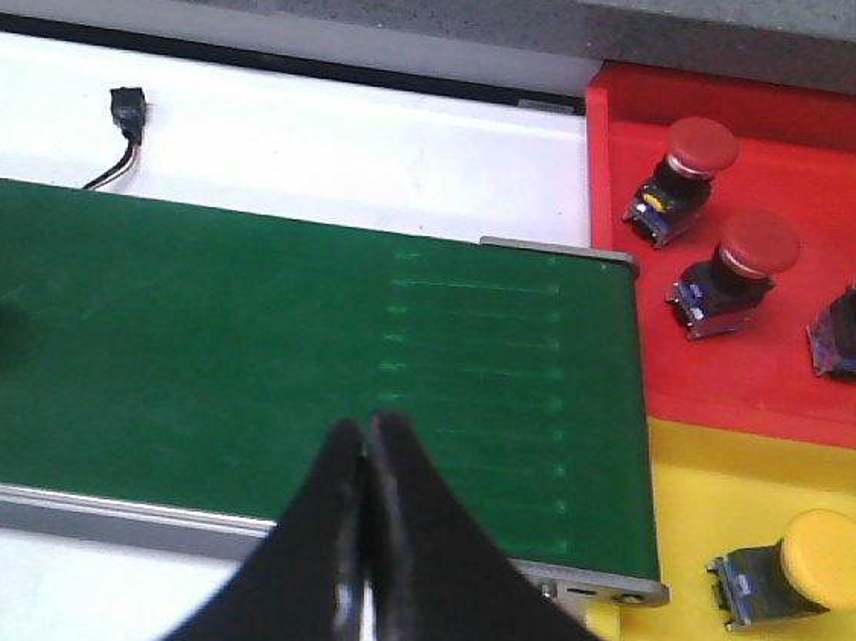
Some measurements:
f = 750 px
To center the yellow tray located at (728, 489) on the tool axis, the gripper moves 176 mm right and 163 mm down.
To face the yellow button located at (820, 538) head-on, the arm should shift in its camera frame down.
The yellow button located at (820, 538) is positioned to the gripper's right.
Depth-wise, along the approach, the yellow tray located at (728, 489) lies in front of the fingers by 217 mm.
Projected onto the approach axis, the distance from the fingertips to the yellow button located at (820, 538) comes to 139 mm.
